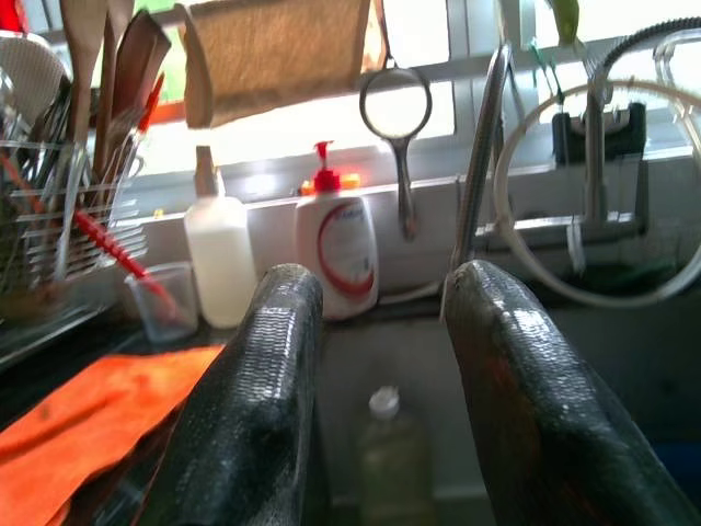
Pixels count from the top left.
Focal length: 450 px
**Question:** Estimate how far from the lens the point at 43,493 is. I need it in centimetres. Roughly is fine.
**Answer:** Around 24 cm.

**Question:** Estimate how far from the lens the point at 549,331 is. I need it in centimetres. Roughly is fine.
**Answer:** Around 7 cm.

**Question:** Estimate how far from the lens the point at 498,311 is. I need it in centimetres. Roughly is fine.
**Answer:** Around 7 cm.

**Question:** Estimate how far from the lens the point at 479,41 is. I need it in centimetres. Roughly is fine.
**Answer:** Around 55 cm.

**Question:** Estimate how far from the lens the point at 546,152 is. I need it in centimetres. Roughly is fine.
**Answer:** Around 50 cm.

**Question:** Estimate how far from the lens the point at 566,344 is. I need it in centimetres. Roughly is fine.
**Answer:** Around 7 cm.

